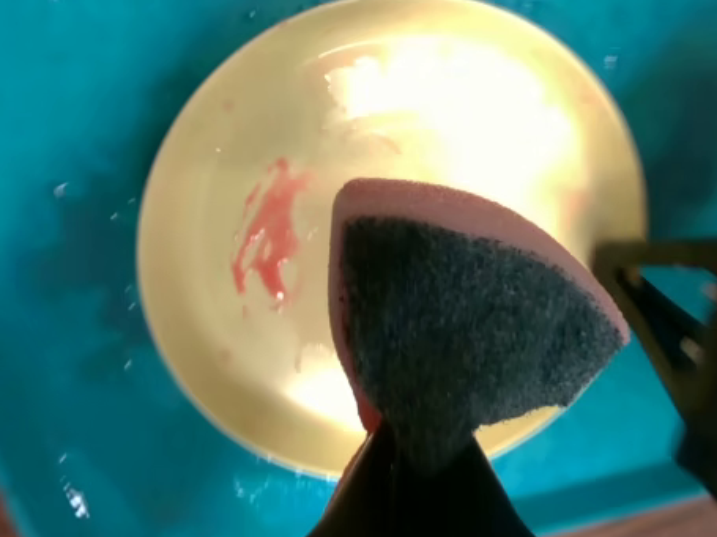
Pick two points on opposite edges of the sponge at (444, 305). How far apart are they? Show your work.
True size ≈ 3.8 cm
Edge pixels: (353, 383), (536, 228)
Size in pixels = √((536 − 353)² + (383 − 228)²) = 240 px
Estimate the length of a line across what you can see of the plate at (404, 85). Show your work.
True size ≈ 19.5 cm
Edge pixels: (164, 360), (564, 46)
Size in pixels = √((564 − 164)² + (360 − 46)²) = 509 px
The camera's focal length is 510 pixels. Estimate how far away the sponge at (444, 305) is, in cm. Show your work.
Distance from the camera = focal length × true size ÷ size in pixels = 510 × 3.8 ÷ 240 = 8.1 cm
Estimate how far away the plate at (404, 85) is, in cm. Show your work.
Distance from the camera = focal length × true size ÷ size in pixels = 510 × 19.5 ÷ 509 = 19.5 cm
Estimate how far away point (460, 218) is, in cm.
8.0
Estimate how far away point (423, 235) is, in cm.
7.5
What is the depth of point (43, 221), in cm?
17.8
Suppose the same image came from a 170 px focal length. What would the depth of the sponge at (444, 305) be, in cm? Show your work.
Distance from the camera = focal length × true size ÷ size in pixels = 170 × 3.8 ÷ 240 = 2.7 cm
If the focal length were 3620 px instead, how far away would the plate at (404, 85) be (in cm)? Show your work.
Distance from the camera = focal length × true size ÷ size in pixels = 3620 × 19.5 ÷ 509 = 138.7 cm
